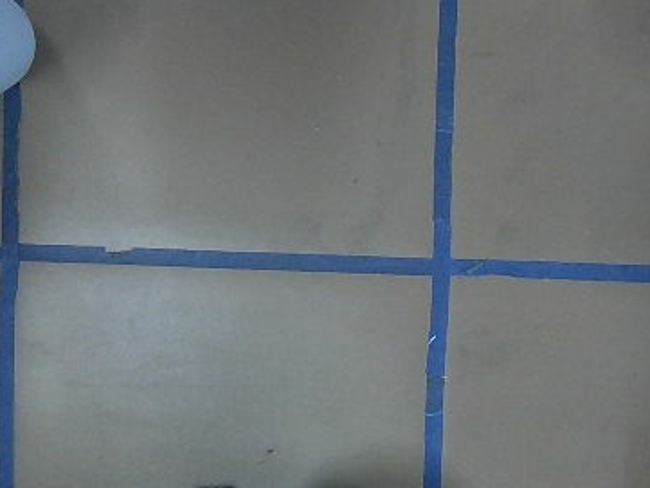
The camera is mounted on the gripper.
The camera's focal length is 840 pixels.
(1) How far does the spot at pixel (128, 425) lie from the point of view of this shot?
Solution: 50.5 centimetres
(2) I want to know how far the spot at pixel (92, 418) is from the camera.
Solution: 50.8 centimetres
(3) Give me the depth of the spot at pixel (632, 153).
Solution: 45.0 centimetres
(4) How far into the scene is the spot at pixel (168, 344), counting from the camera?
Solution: 49.7 centimetres
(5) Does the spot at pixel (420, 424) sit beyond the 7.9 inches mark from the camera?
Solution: yes
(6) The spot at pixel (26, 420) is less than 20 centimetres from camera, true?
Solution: no
